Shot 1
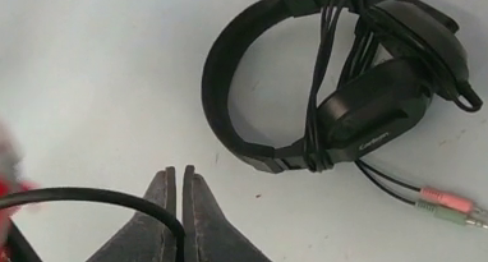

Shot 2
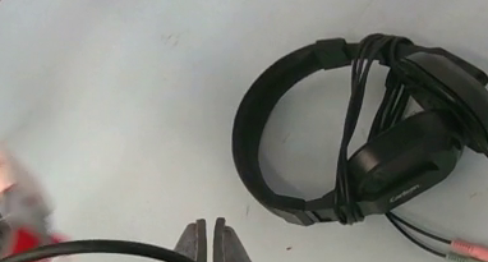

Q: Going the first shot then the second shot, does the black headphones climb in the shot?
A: No.
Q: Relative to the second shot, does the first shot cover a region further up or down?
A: Down.
